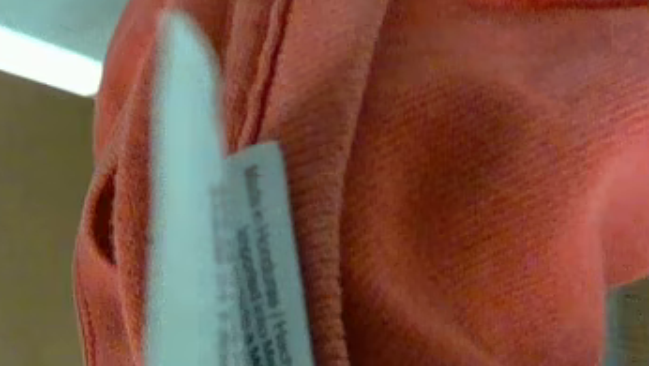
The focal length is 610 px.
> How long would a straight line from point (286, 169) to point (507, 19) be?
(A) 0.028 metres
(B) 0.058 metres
B
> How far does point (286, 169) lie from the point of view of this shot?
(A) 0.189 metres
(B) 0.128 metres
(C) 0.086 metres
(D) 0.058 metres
C
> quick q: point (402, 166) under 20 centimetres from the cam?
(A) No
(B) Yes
B
